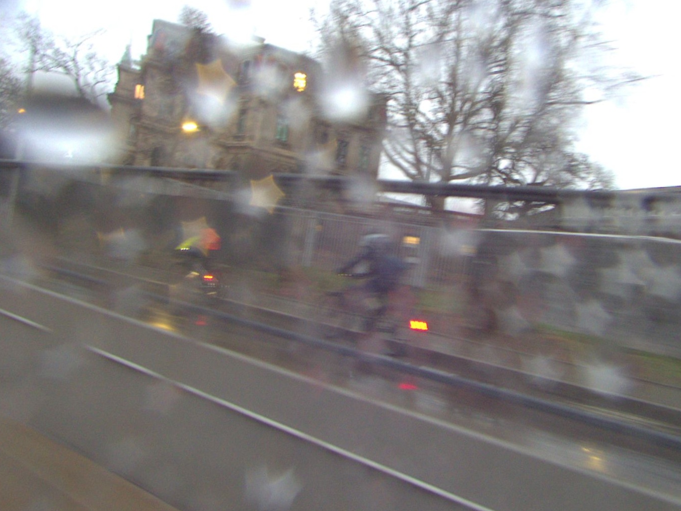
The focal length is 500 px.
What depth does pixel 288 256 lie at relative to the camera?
555 inches

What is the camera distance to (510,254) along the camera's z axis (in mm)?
9803

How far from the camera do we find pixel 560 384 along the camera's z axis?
664 cm

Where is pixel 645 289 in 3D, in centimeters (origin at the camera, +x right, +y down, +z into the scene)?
(572, 61, 891)

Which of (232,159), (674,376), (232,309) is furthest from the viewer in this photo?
(232,159)

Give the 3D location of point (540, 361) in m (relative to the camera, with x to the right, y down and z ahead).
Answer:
(3.45, 1.76, 8.25)

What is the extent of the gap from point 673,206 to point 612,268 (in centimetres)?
2960

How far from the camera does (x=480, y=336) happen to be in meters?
9.37

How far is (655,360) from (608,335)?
3.74 feet

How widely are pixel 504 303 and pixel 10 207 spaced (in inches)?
309

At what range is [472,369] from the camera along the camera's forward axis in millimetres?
7393

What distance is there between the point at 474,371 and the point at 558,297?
443 centimetres

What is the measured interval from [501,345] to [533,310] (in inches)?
113

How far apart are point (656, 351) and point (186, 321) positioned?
877 cm

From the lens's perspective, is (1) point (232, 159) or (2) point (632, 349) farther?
(1) point (232, 159)

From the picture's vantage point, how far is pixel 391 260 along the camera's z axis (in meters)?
7.29

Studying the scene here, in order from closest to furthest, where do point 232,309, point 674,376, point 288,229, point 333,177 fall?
point 232,309 → point 674,376 → point 288,229 → point 333,177

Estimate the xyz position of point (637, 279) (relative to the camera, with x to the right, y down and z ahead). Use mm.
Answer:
(5615, 436, 8956)

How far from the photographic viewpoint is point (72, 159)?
33.1m

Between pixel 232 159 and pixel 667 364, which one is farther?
pixel 232 159

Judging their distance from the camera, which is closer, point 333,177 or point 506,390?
point 506,390

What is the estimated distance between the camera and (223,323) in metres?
3.04

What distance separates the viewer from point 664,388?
7.17 m
